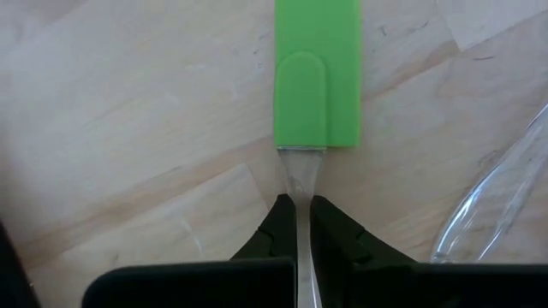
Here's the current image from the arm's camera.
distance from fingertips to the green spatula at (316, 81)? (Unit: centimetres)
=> 4.7
